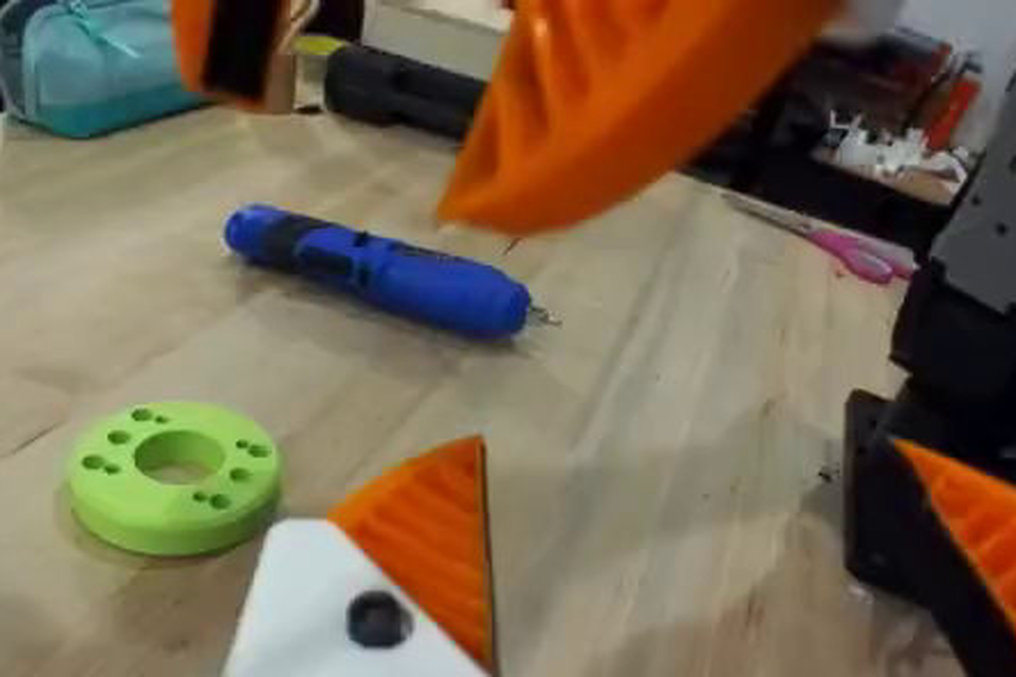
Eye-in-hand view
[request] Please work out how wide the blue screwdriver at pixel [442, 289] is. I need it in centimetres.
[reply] 4.3cm
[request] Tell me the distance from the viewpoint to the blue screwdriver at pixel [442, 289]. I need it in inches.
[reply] 21.0in
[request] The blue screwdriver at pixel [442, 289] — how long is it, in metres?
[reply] 0.235m
